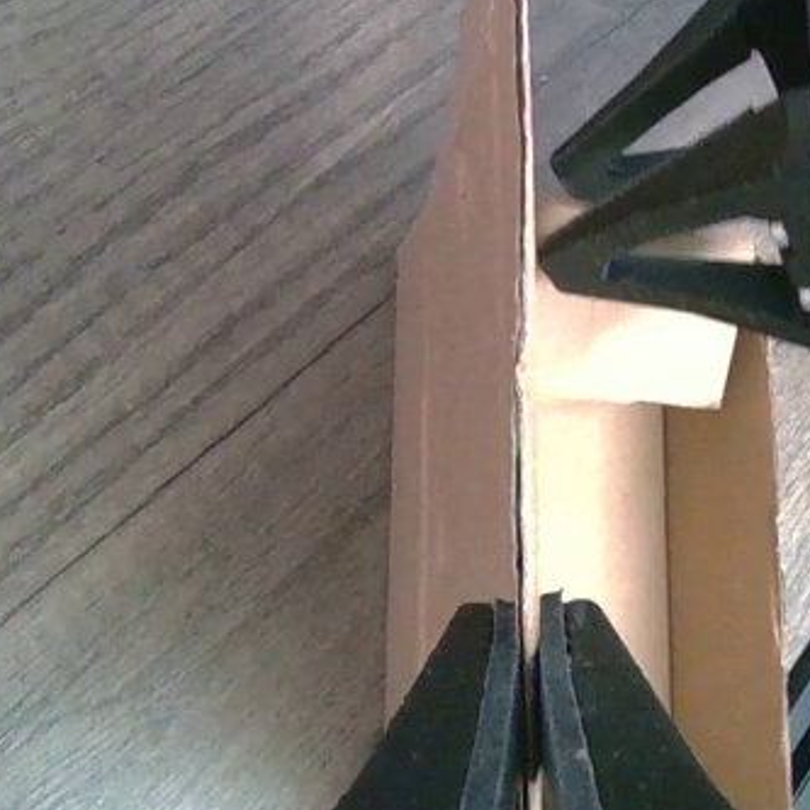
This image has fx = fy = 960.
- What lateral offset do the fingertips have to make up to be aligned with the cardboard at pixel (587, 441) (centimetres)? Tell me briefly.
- Probably 1.8 cm to the right.
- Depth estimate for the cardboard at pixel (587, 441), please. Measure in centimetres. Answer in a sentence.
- I'd say 28.5 cm.
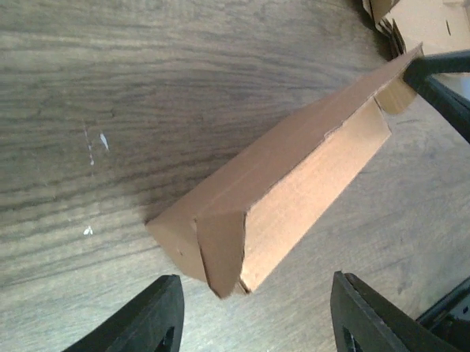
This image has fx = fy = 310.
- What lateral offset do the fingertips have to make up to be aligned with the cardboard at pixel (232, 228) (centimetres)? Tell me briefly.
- Probably 1.0 cm to the left.
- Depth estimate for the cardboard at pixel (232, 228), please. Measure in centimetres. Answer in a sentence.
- I'd say 12.6 cm.
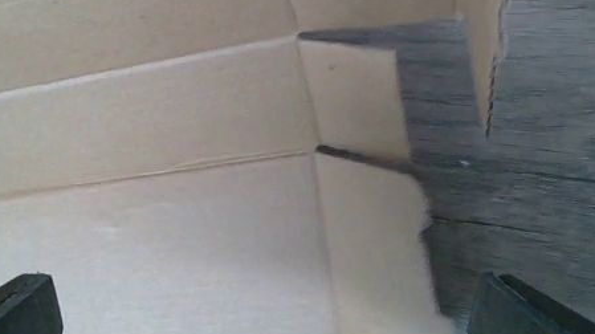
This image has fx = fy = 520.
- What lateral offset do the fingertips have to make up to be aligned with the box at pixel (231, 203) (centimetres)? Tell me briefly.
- Probably 1.4 cm to the left.
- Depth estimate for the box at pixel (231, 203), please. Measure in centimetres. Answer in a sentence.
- I'd say 22.5 cm.
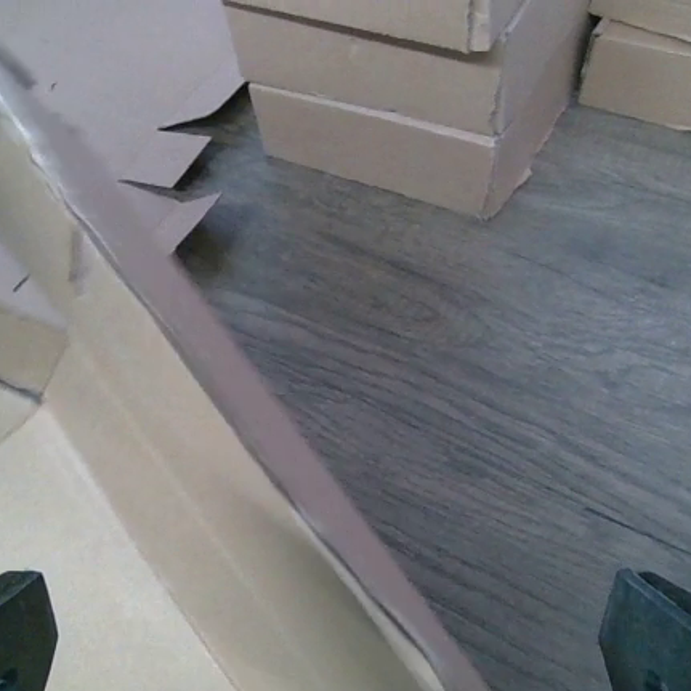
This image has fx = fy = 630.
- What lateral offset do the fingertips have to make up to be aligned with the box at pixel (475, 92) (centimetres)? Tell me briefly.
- Probably 8.3 cm to the right.
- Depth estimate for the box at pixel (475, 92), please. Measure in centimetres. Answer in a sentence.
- I'd say 35.0 cm.
